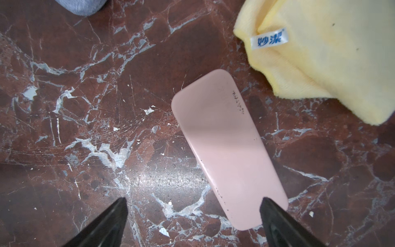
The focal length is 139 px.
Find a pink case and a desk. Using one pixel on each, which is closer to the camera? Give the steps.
Pink case: at (229, 149), depth ~ 14.4 cm
Desk: at (85, 106), depth ~ 17.8 cm
Depths: 14.4 < 17.8
Answer: pink case
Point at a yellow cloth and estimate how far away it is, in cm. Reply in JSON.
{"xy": [320, 64], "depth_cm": 13.1}
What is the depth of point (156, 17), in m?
0.158
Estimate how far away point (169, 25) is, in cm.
15.8
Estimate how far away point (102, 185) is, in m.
0.193
